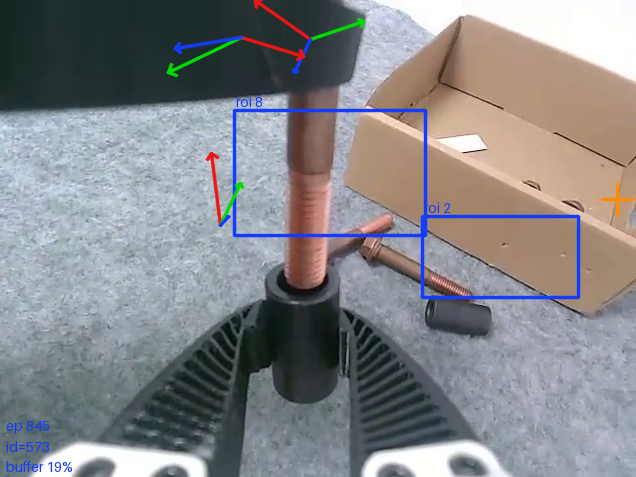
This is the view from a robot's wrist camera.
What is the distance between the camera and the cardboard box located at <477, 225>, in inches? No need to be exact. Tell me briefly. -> About 11 inches.
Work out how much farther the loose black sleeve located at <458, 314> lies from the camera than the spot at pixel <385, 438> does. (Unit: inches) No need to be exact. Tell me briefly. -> Around 7 inches, I think.
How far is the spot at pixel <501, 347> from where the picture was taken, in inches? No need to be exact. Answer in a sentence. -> I'd say 11 inches.
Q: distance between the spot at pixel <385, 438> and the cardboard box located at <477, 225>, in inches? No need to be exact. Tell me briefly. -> Just about 9 inches.
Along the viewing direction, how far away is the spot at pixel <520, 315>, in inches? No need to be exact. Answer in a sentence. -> The spot at pixel <520, 315> sits about 11 inches away.
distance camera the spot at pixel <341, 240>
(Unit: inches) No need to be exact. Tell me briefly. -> 11 inches from the camera.
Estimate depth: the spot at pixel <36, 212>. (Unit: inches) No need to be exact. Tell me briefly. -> Close to 11 inches.
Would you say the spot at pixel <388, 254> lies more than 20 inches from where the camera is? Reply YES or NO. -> NO
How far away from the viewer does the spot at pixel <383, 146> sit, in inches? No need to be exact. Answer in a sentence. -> The depth is 11 inches.
